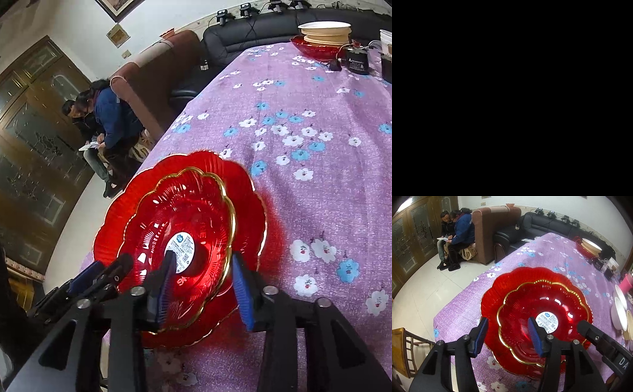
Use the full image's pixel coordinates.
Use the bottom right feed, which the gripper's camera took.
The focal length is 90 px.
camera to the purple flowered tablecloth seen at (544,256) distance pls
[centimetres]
30.0
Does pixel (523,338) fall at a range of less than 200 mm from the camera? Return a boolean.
True
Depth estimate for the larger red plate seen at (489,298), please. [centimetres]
14.6
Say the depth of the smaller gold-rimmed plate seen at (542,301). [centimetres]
18.2
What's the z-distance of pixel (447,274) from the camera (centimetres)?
136.0
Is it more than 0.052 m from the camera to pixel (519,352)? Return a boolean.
True
